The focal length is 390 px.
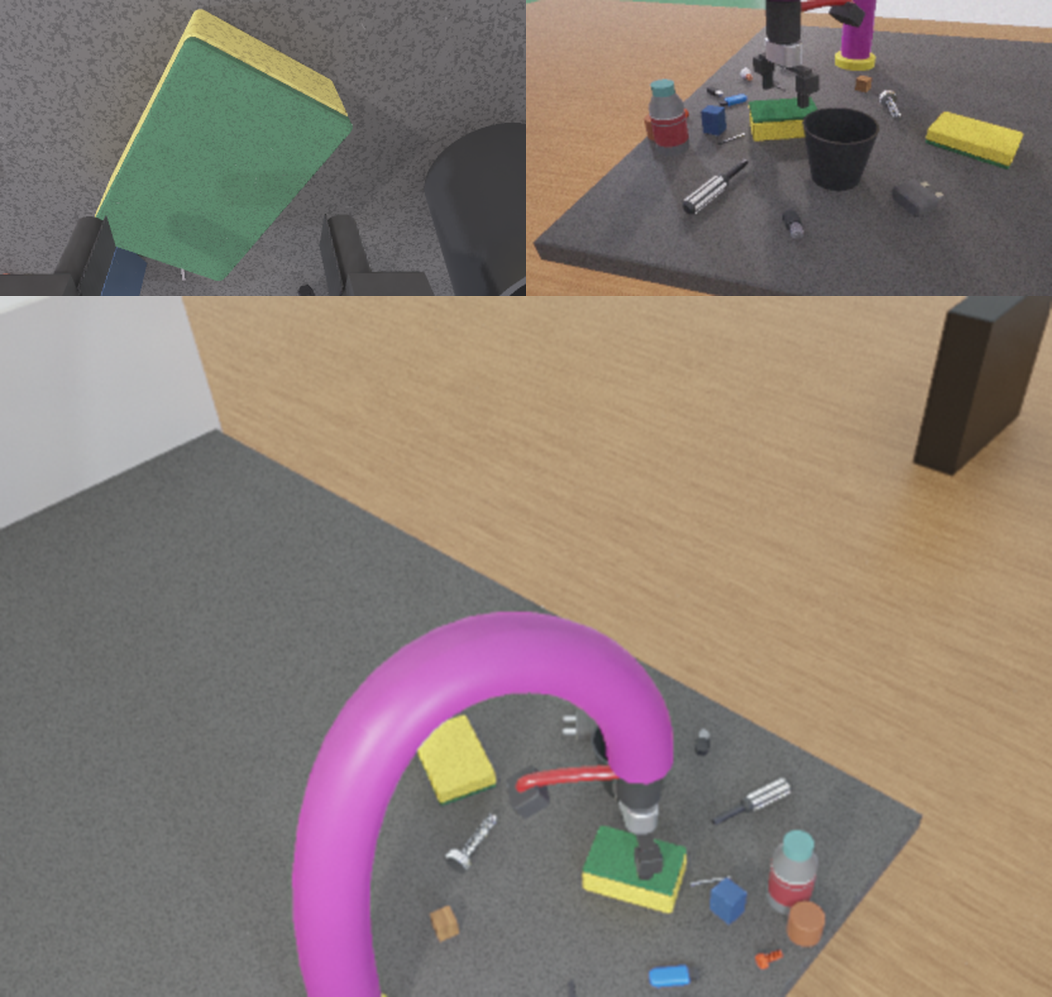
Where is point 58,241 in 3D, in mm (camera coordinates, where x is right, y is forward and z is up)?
(-117, 219, -53)

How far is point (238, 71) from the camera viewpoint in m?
0.124

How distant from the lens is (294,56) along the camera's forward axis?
0.527 feet

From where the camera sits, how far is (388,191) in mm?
209

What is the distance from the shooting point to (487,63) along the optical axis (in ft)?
0.550

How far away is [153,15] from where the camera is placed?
0.147m

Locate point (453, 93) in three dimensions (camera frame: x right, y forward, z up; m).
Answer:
(0.084, 0.175, 0.025)

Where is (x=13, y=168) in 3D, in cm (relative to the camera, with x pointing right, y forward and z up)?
(-12.4, 18.7, -1.0)

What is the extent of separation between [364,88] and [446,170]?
5.6 cm

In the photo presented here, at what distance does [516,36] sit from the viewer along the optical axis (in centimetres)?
16.1

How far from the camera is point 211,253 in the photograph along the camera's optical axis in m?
0.175

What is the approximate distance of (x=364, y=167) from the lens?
0.650ft

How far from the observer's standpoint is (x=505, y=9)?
15.5cm
